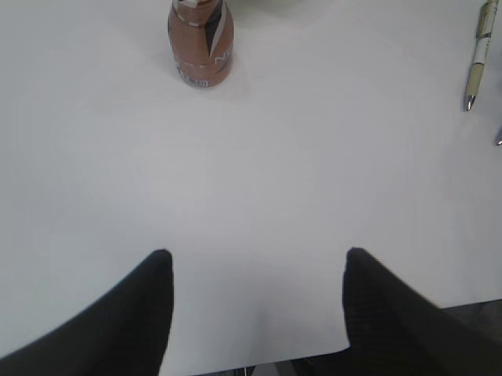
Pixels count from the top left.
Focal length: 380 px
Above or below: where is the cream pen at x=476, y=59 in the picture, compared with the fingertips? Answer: In the picture, the cream pen at x=476, y=59 is above the fingertips.
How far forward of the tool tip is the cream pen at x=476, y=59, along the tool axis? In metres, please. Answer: 0.348 metres ahead.
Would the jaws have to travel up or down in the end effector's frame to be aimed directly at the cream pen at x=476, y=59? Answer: You'd move up.
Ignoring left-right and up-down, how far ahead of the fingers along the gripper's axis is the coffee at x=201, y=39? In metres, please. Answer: 0.228 metres more.
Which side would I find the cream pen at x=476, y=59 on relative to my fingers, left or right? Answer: It's right for the cream pen at x=476, y=59.
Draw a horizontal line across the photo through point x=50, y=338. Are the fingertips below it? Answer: No.
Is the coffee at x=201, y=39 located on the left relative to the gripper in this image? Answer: yes
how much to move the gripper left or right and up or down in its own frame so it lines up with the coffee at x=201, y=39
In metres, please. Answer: Move 0.044 metres to the left and 0.063 metres up.
